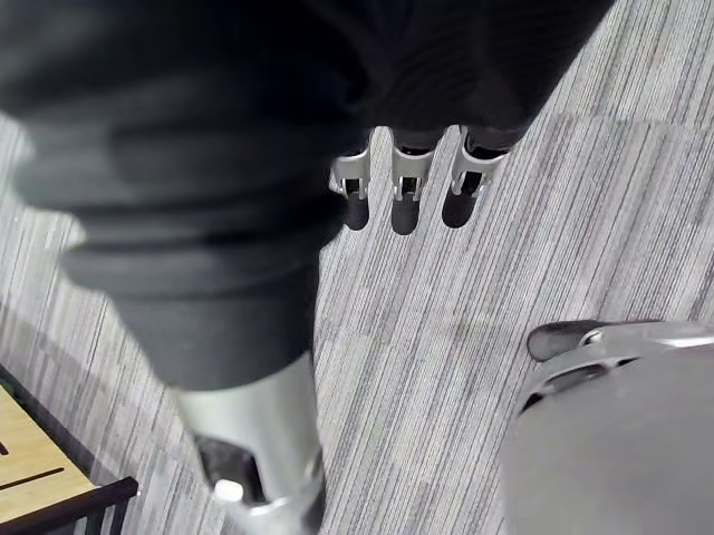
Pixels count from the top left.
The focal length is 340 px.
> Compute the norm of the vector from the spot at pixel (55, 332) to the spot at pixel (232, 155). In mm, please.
roughly 1295 mm
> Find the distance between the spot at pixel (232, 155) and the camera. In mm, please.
roughly 47 mm
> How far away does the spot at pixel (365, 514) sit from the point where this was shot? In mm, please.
roughly 599 mm
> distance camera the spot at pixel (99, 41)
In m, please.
roughly 0.039 m
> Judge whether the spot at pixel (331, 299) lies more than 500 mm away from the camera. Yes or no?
yes
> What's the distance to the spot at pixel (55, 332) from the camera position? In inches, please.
roughly 39.4 in
